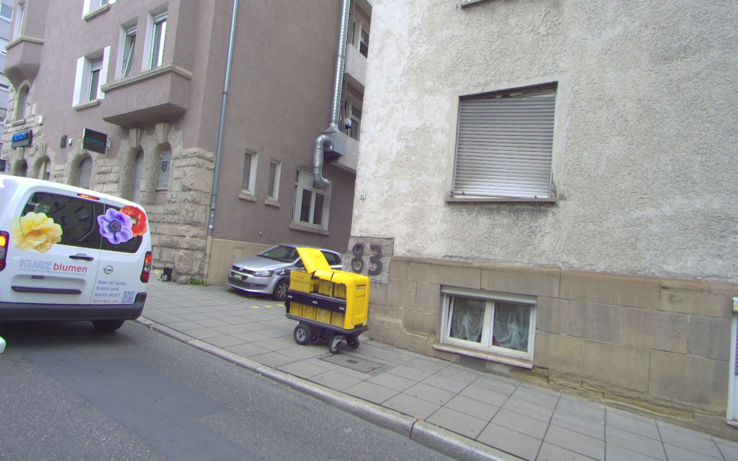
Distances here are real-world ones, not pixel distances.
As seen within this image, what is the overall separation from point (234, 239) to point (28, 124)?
1265cm

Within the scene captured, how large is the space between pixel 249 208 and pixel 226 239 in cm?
119

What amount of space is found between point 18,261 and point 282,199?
8.75m

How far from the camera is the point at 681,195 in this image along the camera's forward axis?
475 centimetres

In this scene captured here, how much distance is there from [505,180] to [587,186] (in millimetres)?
1128

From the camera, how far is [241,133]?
11.2 metres

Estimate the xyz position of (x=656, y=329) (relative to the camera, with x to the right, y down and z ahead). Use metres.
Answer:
(3.48, 1.15, 4.65)

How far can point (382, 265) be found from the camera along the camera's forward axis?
6.72 meters

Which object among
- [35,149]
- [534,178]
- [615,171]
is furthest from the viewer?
[35,149]

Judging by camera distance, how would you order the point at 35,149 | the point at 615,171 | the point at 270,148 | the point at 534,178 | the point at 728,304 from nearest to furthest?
the point at 728,304 < the point at 615,171 < the point at 534,178 < the point at 270,148 < the point at 35,149

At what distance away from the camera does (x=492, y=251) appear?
5.85 meters

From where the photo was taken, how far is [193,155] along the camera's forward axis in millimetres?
10068

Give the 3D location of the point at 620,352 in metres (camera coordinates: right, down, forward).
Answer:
(3.15, 1.48, 4.82)

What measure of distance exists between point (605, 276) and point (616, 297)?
29cm

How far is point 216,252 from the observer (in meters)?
10.4

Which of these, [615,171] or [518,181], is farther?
[518,181]

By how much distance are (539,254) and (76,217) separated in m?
7.21

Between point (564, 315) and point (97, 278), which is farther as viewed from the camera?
point (564, 315)

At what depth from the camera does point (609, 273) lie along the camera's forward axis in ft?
16.6

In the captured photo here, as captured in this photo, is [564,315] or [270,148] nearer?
[564,315]

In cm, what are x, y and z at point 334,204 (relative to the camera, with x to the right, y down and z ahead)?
(-133, -97, 1504)

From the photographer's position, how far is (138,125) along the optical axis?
11.9 m

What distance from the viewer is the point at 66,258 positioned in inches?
173
